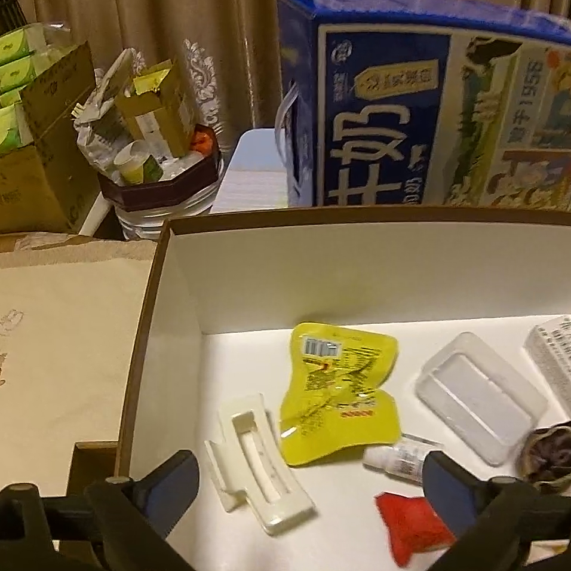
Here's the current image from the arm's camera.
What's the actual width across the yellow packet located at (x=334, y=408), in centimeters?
Somewhere near 6.8 cm.
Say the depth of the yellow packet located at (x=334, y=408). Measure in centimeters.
The yellow packet located at (x=334, y=408) sits about 29.3 cm away.
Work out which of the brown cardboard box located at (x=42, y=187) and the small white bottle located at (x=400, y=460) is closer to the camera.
That's the small white bottle.
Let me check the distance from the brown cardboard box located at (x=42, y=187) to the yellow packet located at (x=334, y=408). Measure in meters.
I get 0.907 m.
